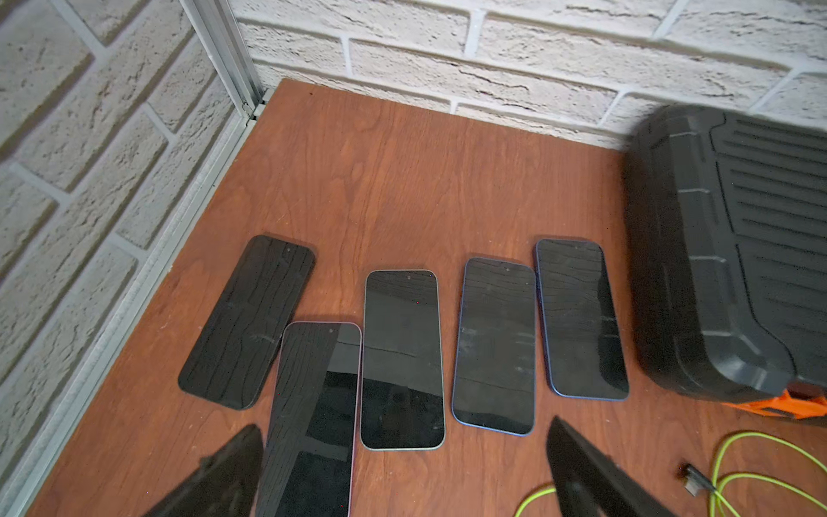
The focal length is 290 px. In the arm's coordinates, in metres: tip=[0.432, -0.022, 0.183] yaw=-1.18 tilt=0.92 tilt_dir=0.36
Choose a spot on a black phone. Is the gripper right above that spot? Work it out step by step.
Black phone: at (492, 403)
Going straight down, the gripper lands at: (400, 421)
Offset right in the picture ≈ 0.081 m
Offset up in the picture ≈ 0.013 m
Picture right, in the arm's axes = (cos(yaw), sin(yaw)) = (cos(-1.18), sin(-1.18)) = (0.381, -0.925)
Picture up, in the arm's axes = (-sin(yaw), cos(yaw)) = (0.925, 0.381)
Move = offset right · picture right + offset up · picture up = 0.081 · (0.381, -0.925) + 0.013 · (0.925, 0.381) = (0.043, -0.070) m
New position = tip + move = (0.432, -0.022) + (0.043, -0.070) = (0.475, -0.092) m
Distance to move = √(0.043² + (-0.070)²) = 0.082 m
Lined up (within 0.02 m)? 0.082 ≥ 0.02, so no
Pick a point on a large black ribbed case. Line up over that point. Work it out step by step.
Large black ribbed case: at (725, 175)
Going straight down, the gripper lands at: (400, 421)
Offset right in the picture ≈ 0.311 m
Offset up in the picture ≈ 0.199 m
Picture right, in the arm's axes = (cos(yaw), sin(yaw)) = (cos(-1.18), sin(-1.18)) = (0.381, -0.925)
Picture up, in the arm's axes = (-sin(yaw), cos(yaw)) = (0.925, 0.381)
Move = offset right · picture right + offset up · picture up = 0.311 · (0.381, -0.925) + 0.199 · (0.925, 0.381) = (0.303, -0.212) m
New position = tip + move = (0.432, -0.022) + (0.303, -0.212) = (0.735, -0.234) m
Distance to move = √(0.303² + (-0.212)²) = 0.370 m
Lined up already (within 0.02 m)? 0.370 ≥ 0.02, so no
